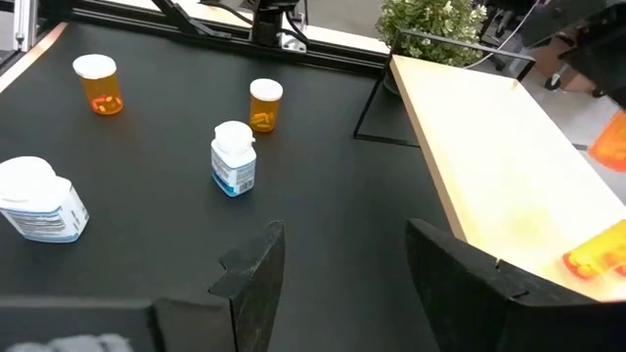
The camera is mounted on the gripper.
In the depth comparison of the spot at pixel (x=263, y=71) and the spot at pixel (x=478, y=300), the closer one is the spot at pixel (x=478, y=300).
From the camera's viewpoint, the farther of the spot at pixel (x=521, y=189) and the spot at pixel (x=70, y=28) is the spot at pixel (x=70, y=28).
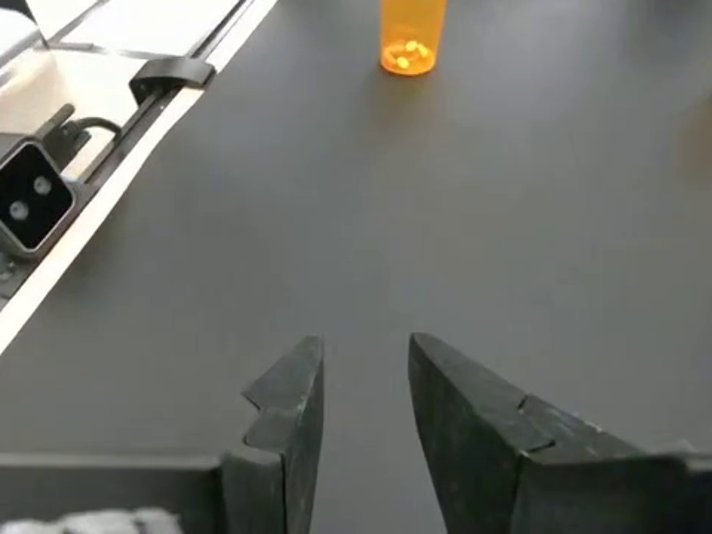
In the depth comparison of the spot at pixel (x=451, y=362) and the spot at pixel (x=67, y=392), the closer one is the spot at pixel (x=451, y=362).
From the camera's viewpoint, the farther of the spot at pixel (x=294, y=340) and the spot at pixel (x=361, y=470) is the spot at pixel (x=294, y=340).
